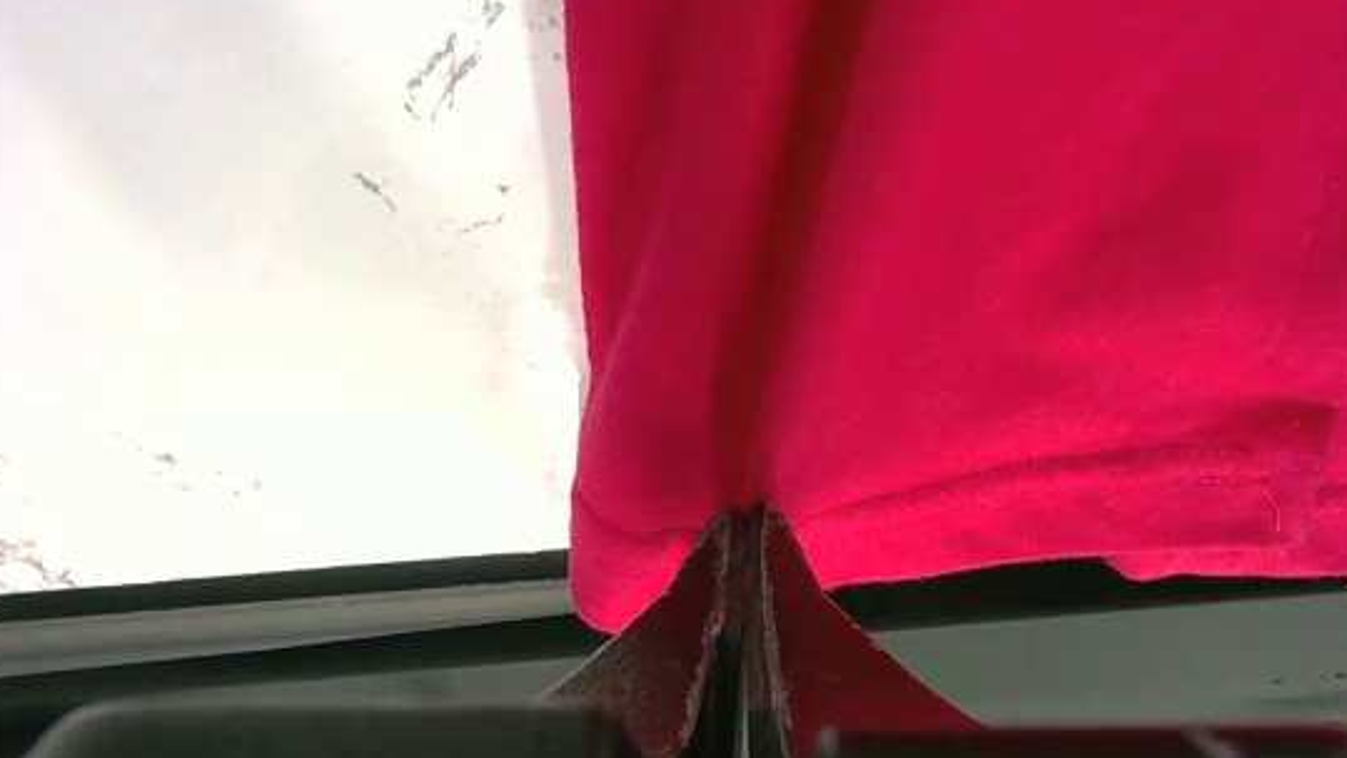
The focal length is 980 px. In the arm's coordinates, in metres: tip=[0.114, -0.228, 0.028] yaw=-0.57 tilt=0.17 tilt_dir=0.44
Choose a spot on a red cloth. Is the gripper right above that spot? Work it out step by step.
Red cloth: at (1058, 175)
Going straight down, the gripper lands at: (738, 487)
Offset right in the image ≈ 0.045 m
Offset up in the image ≈ 0.048 m
Image right, in the arm's axes = (cos(yaw), sin(yaw)) = (cos(-0.57), sin(-0.57)) = (0.842, -0.540)
Image up, in the arm's axes = (-sin(yaw), cos(yaw)) = (0.540, 0.842)
Move = offset right · image right + offset up · image up = 0.045 · (0.842, -0.540) + 0.048 · (0.540, 0.842) = (0.064, 0.016) m
Goal = tip + move = (0.114, -0.228) + (0.064, 0.016) = (0.178, -0.212) m
Length of the move = √(0.064² + 0.016²) = 0.066 m
Lined up (within 0.02 m)? 0.066 ≥ 0.02, so no
